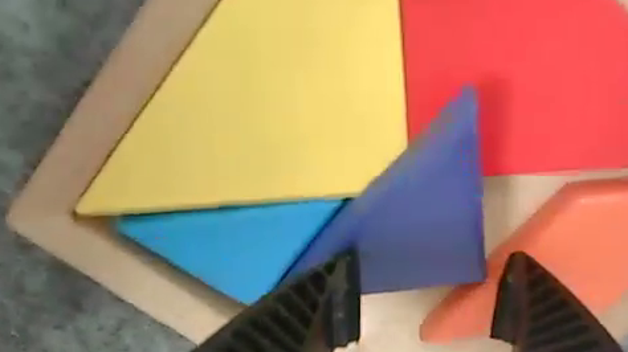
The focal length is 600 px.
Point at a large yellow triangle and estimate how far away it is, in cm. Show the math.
Location: (288, 84)
Edges: (208, 19), (397, 154)
Apparent size = sqrt((397 - 208)^2 + (154 - 19)^2) = 232 px
Actual size ≈ 4.7 cm
Depth = focal length * actual size / apparent size = 600 * 4.7 / 232 = 12.2 cm
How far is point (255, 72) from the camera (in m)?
0.124
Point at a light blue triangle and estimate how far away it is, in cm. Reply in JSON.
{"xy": [229, 244], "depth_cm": 14.0}
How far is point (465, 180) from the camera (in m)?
0.125
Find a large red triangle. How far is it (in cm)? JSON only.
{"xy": [547, 44], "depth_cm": 11.9}
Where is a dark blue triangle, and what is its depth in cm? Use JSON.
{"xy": [421, 217], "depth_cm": 12.9}
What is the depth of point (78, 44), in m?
0.126
